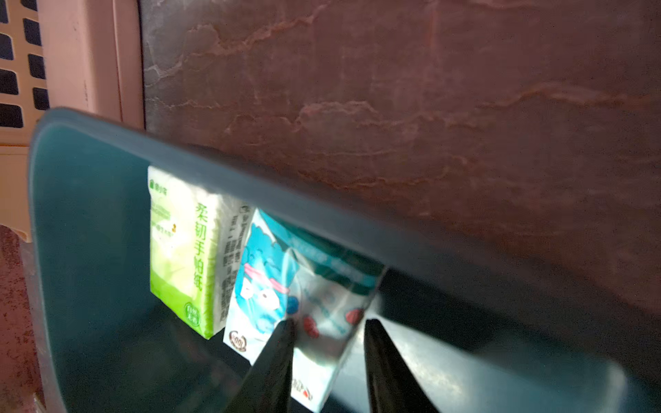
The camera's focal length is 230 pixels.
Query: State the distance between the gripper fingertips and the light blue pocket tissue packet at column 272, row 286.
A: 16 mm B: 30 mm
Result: B: 30 mm
